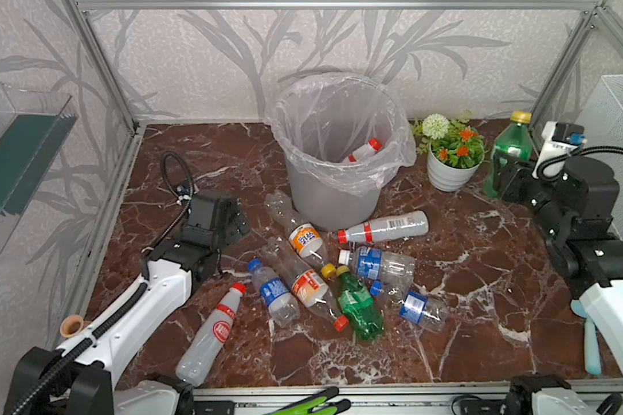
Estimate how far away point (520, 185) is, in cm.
65.9
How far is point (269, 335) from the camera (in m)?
0.853
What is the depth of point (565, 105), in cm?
113.3
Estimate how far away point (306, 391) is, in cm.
80.0
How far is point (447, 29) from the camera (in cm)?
104.9
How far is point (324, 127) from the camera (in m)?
1.024
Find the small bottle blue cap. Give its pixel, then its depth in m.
(276, 295), 0.854 m
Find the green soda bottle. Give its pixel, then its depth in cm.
(356, 300), 86.2 cm
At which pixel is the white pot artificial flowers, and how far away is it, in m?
(456, 150), 0.973 m
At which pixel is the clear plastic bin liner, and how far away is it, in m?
(347, 133), 1.023 m
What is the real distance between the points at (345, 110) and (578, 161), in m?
0.520
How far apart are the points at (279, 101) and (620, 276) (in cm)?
63.5
